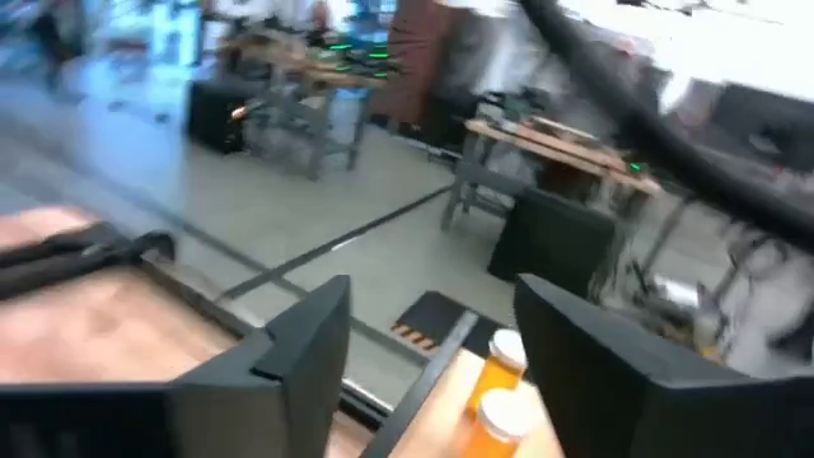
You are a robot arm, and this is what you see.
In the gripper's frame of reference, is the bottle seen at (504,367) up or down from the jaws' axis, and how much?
down by 11.7 cm
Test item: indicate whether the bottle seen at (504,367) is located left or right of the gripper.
right
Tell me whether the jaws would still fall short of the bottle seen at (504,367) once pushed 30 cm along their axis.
no
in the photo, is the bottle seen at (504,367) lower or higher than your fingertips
lower
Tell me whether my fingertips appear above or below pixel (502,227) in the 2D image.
below
